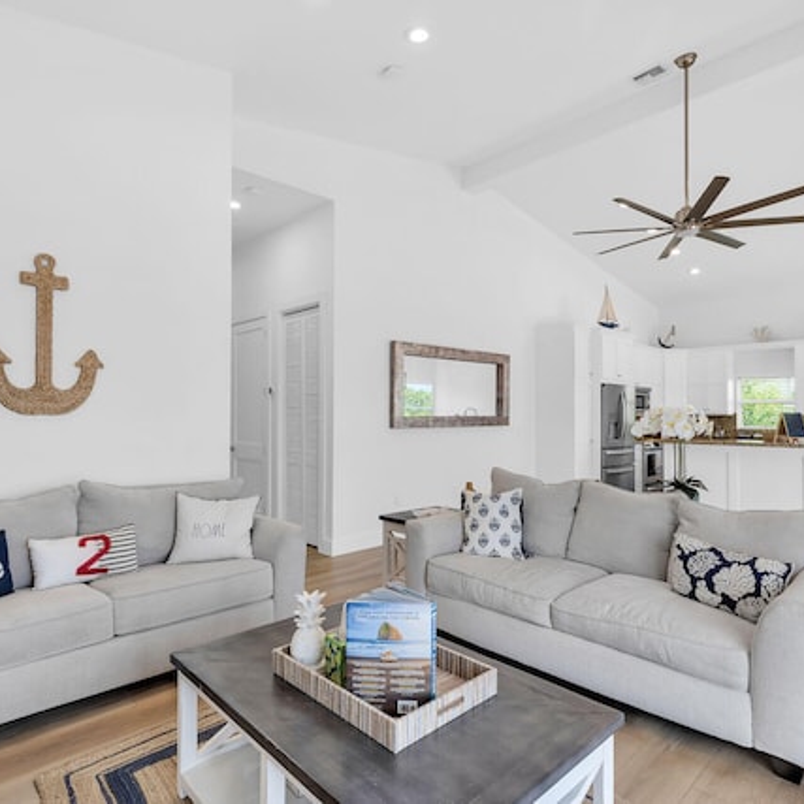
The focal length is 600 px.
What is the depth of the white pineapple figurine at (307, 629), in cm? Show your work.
Edge pixels: (314, 590), (304, 665)
True size ≈ 22.9 cm
Size in pixels = √((314 − 304)² + (665 − 590)²) = 76 px
Depth = focal length × true size ÷ size in pixels = 600 × 22.9 ÷ 76 = 180.8 cm
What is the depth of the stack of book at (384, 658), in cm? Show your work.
Edge pixels: (389, 587), (389, 714)
True size ≈ 33.5 cm
Size in pixels = 714 − 587 = 127 px
Depth = focal length × true size ÷ size in pixels = 600 × 33.5 ÷ 127 = 158.3 cm
